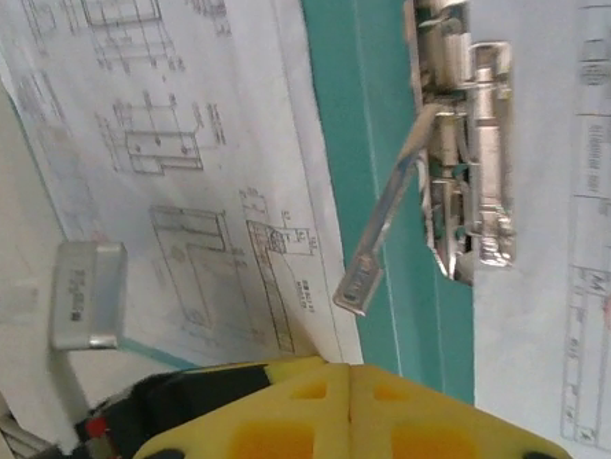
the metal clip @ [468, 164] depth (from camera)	0.164 meters
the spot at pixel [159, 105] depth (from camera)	0.235 meters
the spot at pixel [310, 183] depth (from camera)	0.207 meters
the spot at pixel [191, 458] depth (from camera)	0.065 meters
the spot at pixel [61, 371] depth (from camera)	0.213 meters
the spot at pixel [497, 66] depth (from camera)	0.146 meters
